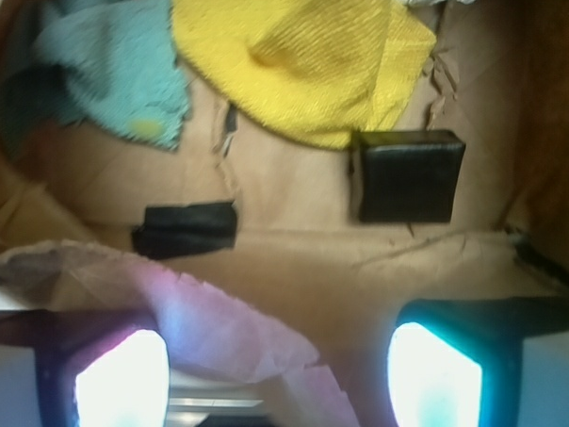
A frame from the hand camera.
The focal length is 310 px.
Query: Based on this photo, what's the distance between the black tape strip at (184, 228) and the teal cloth at (114, 74)?
Result: 3.1 in.
Query: Can you tell how far the black box at (410, 174) is from the camera?
Result: 5.4 in.
Query: How distant is the surface at (296, 68) from the black box at (410, 174)?
Result: 2.6 in.
Query: Tell me the distance between the camera and the black tape strip at (184, 228).
Result: 6.0 in.
